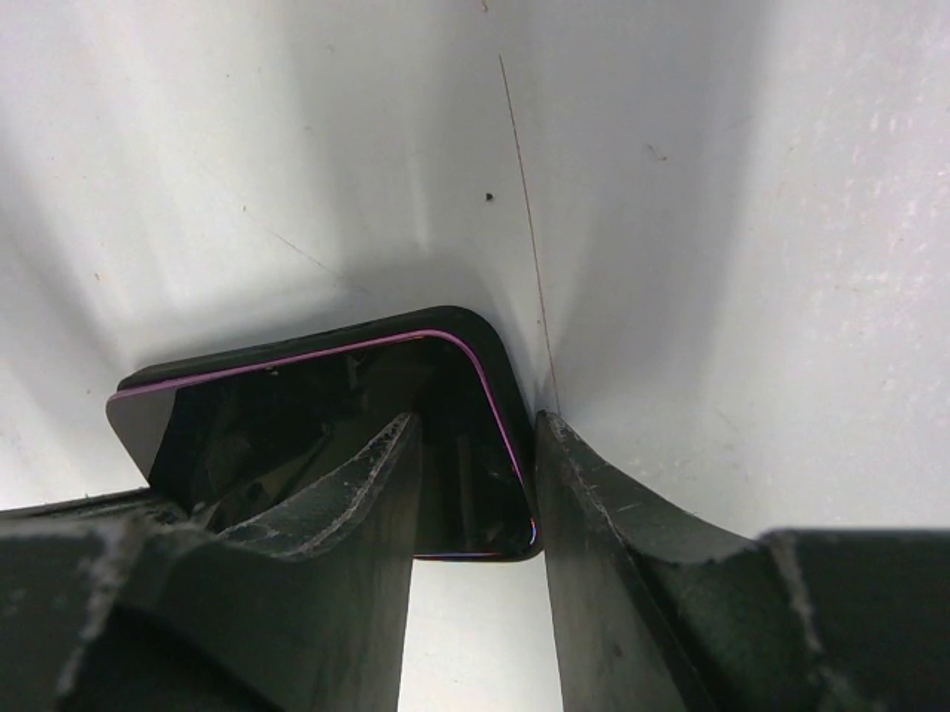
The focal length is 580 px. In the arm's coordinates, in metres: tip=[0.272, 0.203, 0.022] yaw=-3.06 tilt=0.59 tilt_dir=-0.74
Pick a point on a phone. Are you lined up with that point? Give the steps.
Phone: pixel (232, 430)
Going straight down, the gripper lands at: (477, 425)
Offset right in the picture ≈ -0.088 m
Offset up in the picture ≈ -0.024 m
Picture right, in the arm's axes = (cos(yaw), sin(yaw)) = (cos(-3.06), sin(-3.06)) = (-0.997, -0.082)
Picture up, in the arm's axes = (-sin(yaw), cos(yaw)) = (0.082, -0.997)
Move = offset right * picture right + offset up * picture up = -0.088 * (-0.997, -0.082) + (-0.024) * (0.082, -0.997) = (0.086, 0.031) m
Target = tip + move = (0.272, 0.203) + (0.086, 0.031) = (0.358, 0.234) m
Distance to move = sqrt(0.086^2 + 0.031^2) = 0.091 m
Lined up (within 0.02 m)? 0.091 >= 0.02, so no
